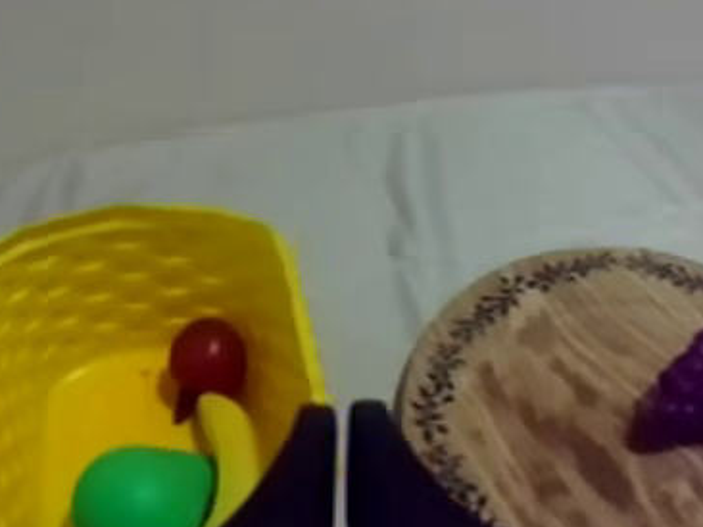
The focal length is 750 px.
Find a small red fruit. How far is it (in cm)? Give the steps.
Pixel: (206, 360)
Endpoints: (169, 370), (244, 370)
Apparent span = 244 - 169 = 75 px
True span ≈ 4.5 cm
Distance from the camera = focal length * true span / apparent span = 750 * 4.5 / 75 = 45.0 cm
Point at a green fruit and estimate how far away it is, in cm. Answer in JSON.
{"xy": [143, 493], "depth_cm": 33.9}
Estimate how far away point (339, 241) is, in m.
0.569
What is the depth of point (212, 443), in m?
0.394
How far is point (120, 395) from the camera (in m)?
0.456
